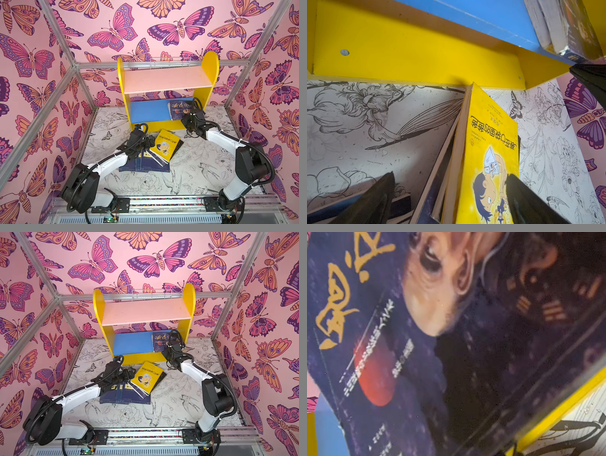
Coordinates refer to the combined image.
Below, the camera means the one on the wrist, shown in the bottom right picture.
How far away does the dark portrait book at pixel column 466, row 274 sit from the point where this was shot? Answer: 0.089 metres
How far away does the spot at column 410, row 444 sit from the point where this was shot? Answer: 0.129 metres
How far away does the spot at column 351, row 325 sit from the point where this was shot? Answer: 0.150 metres
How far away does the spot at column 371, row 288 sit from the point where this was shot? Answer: 0.131 metres
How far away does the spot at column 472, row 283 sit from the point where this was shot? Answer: 0.088 metres
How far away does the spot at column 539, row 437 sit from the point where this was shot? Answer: 0.263 metres
